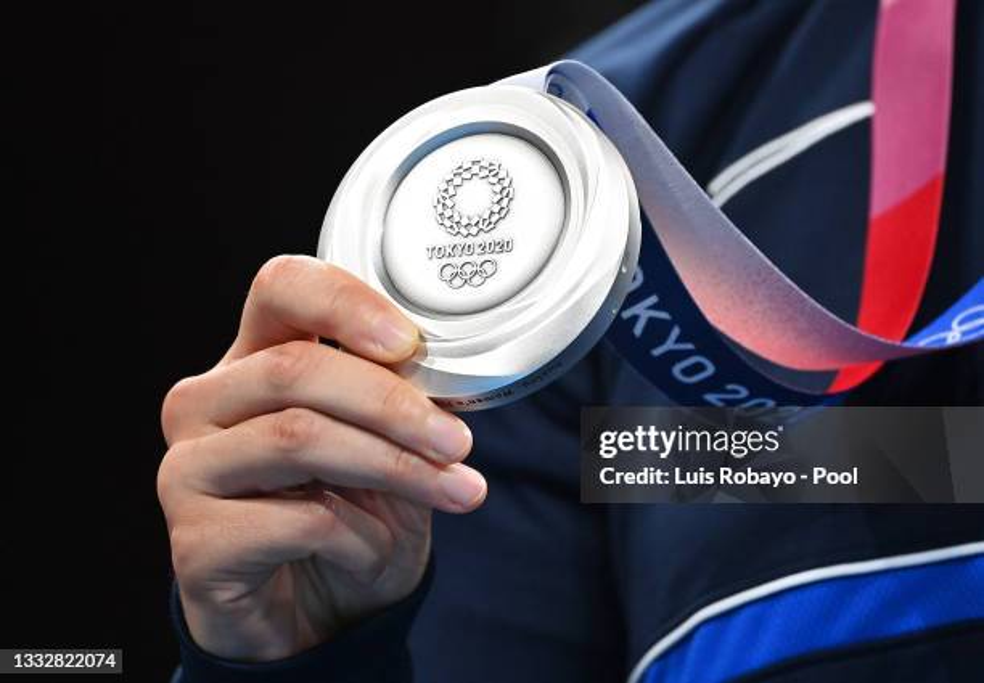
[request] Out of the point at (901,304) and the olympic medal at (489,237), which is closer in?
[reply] olympic medal at (489,237)
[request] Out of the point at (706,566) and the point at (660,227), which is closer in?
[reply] point at (660,227)
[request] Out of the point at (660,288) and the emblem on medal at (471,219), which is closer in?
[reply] emblem on medal at (471,219)
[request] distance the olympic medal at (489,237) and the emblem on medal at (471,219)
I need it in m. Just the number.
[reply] 0.007
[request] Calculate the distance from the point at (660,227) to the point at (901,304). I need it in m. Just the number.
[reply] 0.136
